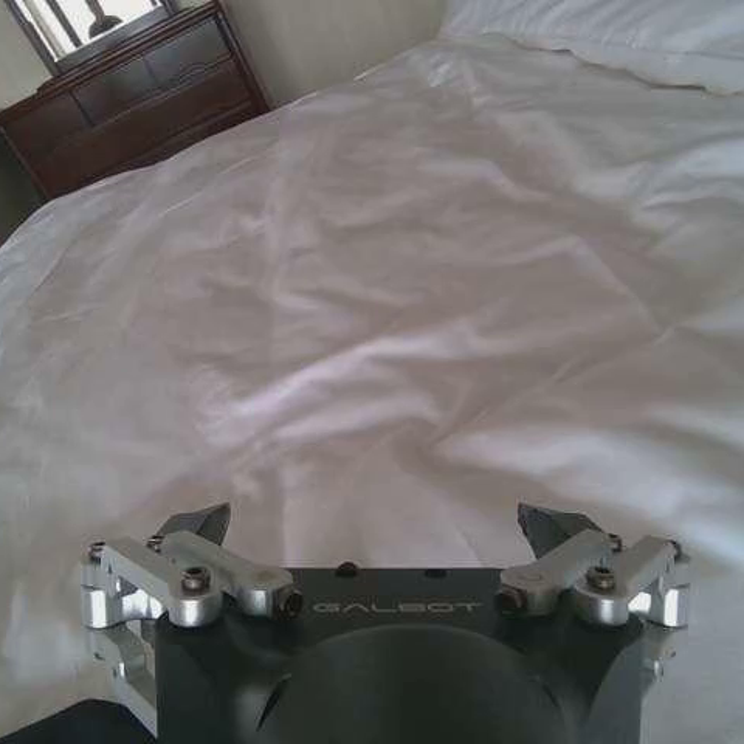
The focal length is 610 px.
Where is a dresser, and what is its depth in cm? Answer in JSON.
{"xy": [172, 86], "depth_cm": 267.2}
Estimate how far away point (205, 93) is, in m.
2.71
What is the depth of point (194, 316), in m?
0.61
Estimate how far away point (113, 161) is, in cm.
280.7
